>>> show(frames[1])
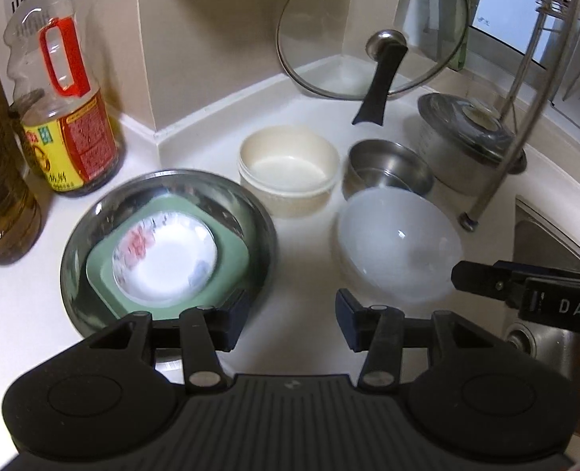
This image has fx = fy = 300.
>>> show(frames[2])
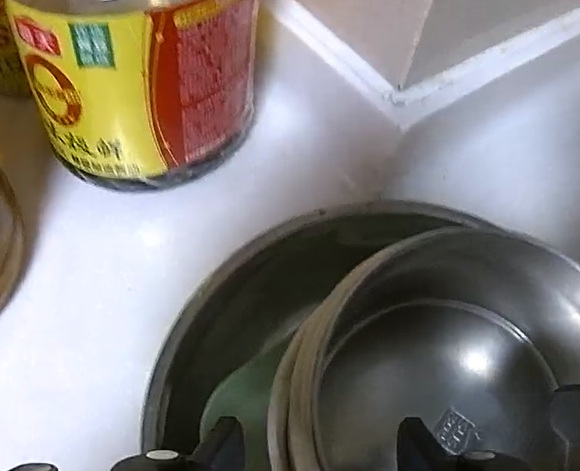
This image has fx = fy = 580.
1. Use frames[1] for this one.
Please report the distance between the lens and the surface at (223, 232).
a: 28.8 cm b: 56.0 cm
a
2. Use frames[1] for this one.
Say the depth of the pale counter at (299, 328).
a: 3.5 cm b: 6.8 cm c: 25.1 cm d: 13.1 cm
c
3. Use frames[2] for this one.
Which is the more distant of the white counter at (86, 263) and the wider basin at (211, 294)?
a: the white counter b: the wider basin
a
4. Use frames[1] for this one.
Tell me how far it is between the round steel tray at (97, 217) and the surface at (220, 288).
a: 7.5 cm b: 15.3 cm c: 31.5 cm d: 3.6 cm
b
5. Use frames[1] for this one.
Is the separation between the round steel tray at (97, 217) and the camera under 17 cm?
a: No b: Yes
a
